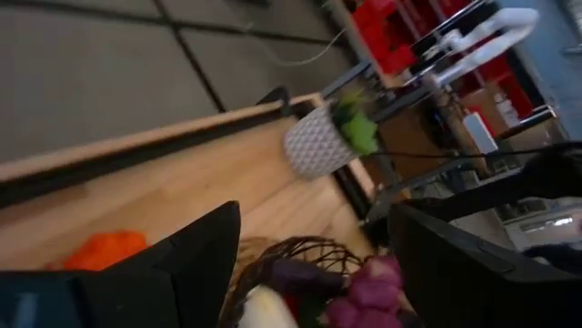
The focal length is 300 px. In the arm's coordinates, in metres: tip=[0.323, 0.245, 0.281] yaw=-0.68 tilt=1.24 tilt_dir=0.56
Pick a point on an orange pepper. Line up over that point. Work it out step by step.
Orange pepper: at (105, 251)
Where the gripper would land: below the picture
Error right in the picture ≈ -0.030 m
Error up in the picture ≈ 0.064 m
Picture right, in the arm's axes = (cos(yaw), sin(yaw)) = (cos(-0.68), sin(-0.68)) = (0.778, -0.629)
Picture up, in the arm's axes = (-sin(yaw), cos(yaw)) = (0.629, 0.778)
Move = error right × picture right + error up × picture up = -0.030 × (0.778, -0.629) + 0.064 × (0.629, 0.778) = (0.017, 0.069) m
Target = tip + move = (0.323, 0.245) + (0.017, 0.069) = (0.340, 0.314) m
Length of the move = √(0.017² + 0.069²) = 0.071 m
Already lined up (within 0.02 m)? 0.071 ≥ 0.02, so no
